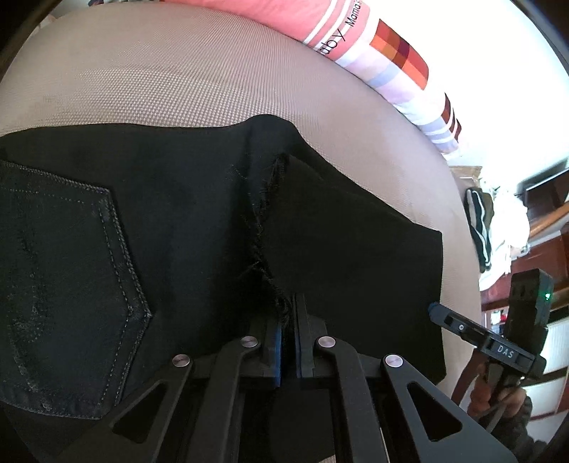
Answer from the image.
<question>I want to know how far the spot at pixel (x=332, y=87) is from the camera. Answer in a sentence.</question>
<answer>The estimated depth of the spot at pixel (x=332, y=87) from the camera is 0.262 m.</answer>
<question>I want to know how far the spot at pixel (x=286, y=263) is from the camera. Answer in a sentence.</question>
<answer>The estimated depth of the spot at pixel (x=286, y=263) from the camera is 0.135 m.</answer>
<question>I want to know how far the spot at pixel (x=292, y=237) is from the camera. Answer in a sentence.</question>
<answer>The estimated depth of the spot at pixel (x=292, y=237) from the camera is 0.141 m.</answer>
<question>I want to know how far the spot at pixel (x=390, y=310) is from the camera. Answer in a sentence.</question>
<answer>The estimated depth of the spot at pixel (x=390, y=310) from the camera is 0.180 m.</answer>
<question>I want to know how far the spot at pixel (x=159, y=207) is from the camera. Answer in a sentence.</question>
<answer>The estimated depth of the spot at pixel (x=159, y=207) from the camera is 0.101 m.</answer>
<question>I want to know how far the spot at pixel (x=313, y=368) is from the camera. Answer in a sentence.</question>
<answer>The estimated depth of the spot at pixel (x=313, y=368) from the camera is 0.067 m.</answer>
